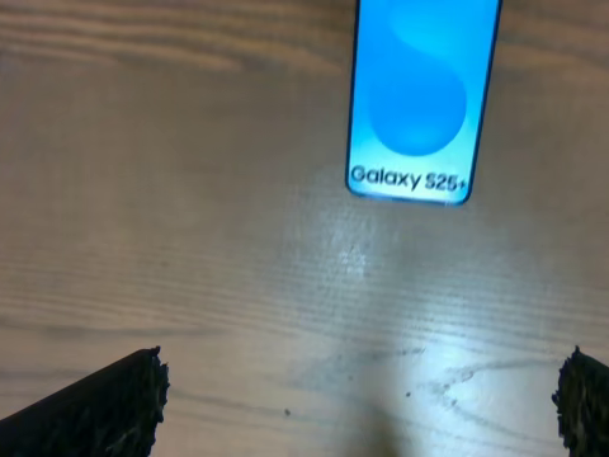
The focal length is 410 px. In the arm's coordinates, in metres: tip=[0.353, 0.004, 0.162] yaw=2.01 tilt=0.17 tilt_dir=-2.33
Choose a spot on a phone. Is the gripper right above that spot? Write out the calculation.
Phone: pixel (419, 94)
Where the gripper would land: (380, 202)
Gap right in the picture ≈ 0.020 m
Gap up in the picture ≈ 0.064 m
Picture right, in the arm's axes = (cos(yaw), sin(yaw)) = (cos(2.01), sin(2.01)) = (-0.425, 0.905)
Picture up, in the arm's axes = (-sin(yaw), cos(yaw)) = (-0.905, -0.425)
Move = gap right · picture right + gap up · picture up = 0.020 · (-0.425, 0.905) + 0.064 · (-0.905, -0.425) = (-0.066, -0.009) m
New position = tip + move = (0.353, 0.004) + (-0.066, -0.009) = (0.287, -0.005) m
Distance to move = √((-0.066)² + (-0.009)²) = 0.067 m
Lined up (within 0.02 m)? 0.067 ≥ 0.02, so no
